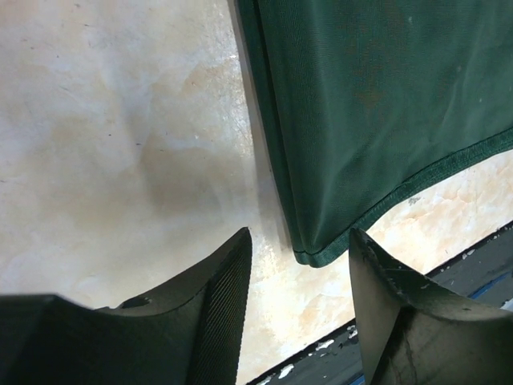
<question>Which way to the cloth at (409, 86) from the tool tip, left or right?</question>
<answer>right</answer>
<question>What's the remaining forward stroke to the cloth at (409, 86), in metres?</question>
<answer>0.081 m more.</answer>
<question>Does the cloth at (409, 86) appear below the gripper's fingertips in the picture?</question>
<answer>No.</answer>
